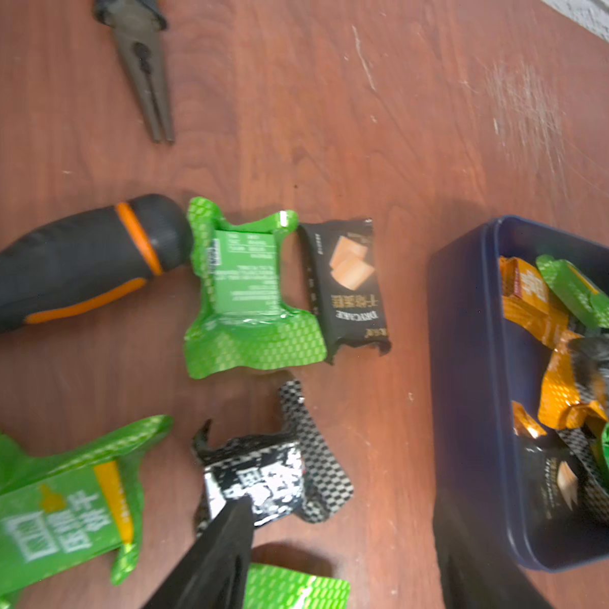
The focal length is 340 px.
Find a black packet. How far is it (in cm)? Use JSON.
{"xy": [338, 242], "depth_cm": 20.7}
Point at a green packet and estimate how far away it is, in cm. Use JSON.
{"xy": [250, 331], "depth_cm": 16.7}
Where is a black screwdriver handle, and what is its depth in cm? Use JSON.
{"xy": [91, 257], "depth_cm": 13.2}
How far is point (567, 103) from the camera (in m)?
0.405
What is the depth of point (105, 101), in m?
0.178
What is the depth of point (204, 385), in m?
0.171
